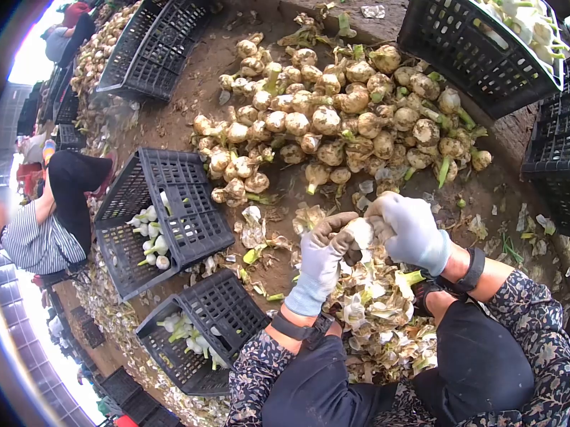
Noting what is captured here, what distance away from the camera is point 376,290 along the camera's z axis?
0.434m

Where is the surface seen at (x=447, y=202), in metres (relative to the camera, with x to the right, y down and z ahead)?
(0.400, -0.026, 0.437)

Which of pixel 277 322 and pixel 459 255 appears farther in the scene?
pixel 277 322

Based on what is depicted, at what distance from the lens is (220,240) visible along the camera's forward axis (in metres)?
0.548

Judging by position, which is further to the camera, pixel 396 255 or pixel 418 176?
pixel 418 176

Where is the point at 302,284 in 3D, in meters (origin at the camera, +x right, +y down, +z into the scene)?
(0.024, 0.104, 0.309)

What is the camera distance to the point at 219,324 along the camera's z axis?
478mm

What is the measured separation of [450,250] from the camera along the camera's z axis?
0.717ft

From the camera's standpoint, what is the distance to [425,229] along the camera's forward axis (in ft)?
0.759

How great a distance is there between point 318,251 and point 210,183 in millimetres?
436

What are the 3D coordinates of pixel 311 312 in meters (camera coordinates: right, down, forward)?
(0.036, 0.148, 0.304)

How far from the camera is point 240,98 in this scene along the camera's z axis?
551mm

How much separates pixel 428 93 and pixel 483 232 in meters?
0.392

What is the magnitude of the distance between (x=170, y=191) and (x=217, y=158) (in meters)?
0.140

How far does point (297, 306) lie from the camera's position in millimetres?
303

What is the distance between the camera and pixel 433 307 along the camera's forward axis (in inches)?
14.09

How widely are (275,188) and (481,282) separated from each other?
49.1 centimetres

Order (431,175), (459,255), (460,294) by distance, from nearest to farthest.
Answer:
(459,255) → (460,294) → (431,175)

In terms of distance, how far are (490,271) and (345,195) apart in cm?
36.3

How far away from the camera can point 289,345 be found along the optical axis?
0.977 ft

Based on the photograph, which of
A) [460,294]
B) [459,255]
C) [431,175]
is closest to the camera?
[459,255]

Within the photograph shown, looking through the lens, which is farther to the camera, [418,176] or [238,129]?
[238,129]

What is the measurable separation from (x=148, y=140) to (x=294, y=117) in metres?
0.653
